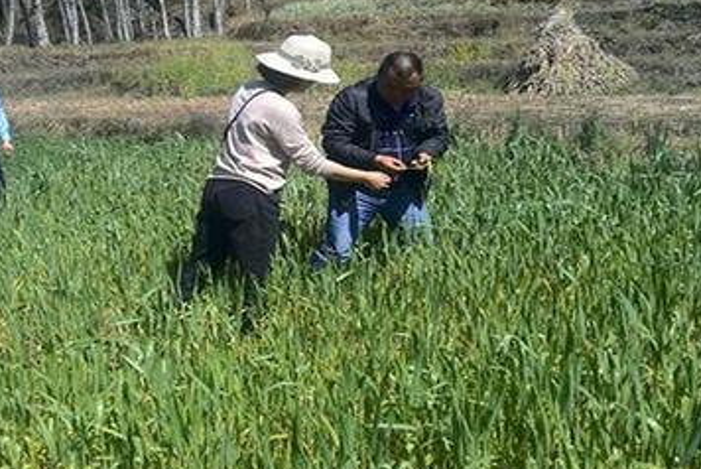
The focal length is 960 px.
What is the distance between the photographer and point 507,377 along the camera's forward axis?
2498mm

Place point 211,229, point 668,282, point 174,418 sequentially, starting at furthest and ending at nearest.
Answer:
point 211,229 > point 668,282 > point 174,418

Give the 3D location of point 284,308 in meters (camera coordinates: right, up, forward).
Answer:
(-0.25, -0.27, 3.57)

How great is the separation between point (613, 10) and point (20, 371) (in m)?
18.7

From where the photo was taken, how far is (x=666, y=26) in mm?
18424

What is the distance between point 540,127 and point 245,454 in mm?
7963

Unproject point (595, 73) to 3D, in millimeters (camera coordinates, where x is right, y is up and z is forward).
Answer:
(3554, 2347, 14265)

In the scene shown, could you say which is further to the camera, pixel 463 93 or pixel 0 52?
pixel 0 52

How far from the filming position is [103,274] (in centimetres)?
413

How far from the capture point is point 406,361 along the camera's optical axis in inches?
112

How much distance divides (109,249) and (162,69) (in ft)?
46.2

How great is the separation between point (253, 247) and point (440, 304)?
0.91 metres

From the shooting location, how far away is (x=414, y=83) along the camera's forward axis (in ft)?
13.7

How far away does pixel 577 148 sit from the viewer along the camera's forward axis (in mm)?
7202

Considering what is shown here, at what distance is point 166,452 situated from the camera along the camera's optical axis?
2.31 metres

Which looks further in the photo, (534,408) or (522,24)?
(522,24)

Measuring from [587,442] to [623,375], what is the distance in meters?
0.40

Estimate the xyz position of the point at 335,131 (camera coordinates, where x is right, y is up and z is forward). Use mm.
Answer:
(-68, 466, 4307)

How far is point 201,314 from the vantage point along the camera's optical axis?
10.6 ft

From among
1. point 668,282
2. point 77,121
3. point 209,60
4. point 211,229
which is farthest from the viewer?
point 209,60

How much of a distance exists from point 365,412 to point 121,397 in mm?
632

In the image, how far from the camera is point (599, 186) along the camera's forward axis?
511cm

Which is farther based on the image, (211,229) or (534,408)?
(211,229)
